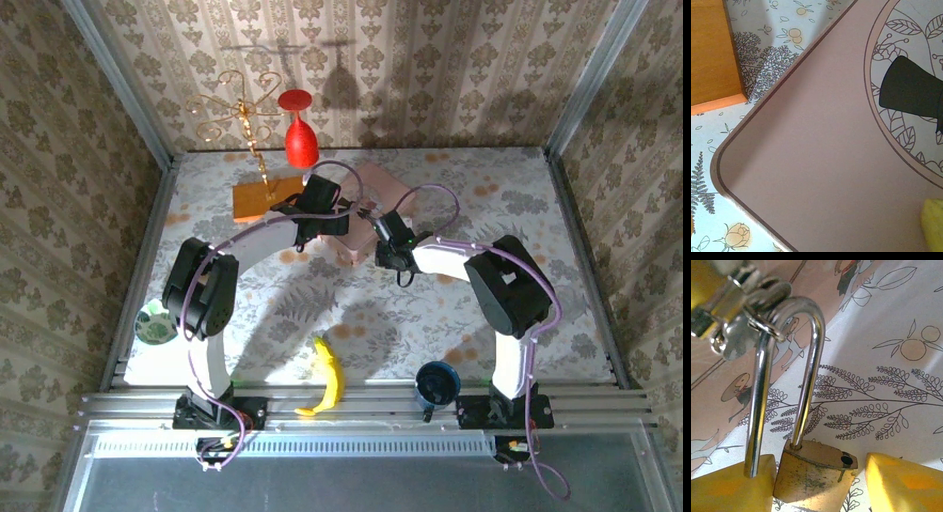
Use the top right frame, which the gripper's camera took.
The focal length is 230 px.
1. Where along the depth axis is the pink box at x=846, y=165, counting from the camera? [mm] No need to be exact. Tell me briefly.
It's roughly 97 mm from the lens.
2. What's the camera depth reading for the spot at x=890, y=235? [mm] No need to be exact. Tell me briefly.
It's 91 mm away.
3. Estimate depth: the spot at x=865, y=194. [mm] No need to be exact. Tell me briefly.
About 94 mm.
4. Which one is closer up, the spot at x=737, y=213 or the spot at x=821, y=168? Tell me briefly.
The spot at x=821, y=168 is nearer the lens.
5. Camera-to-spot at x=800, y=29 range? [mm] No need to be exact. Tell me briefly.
The depth is 211 mm.
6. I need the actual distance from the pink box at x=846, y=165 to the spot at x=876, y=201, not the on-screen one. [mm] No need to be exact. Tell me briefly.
About 19 mm apart.
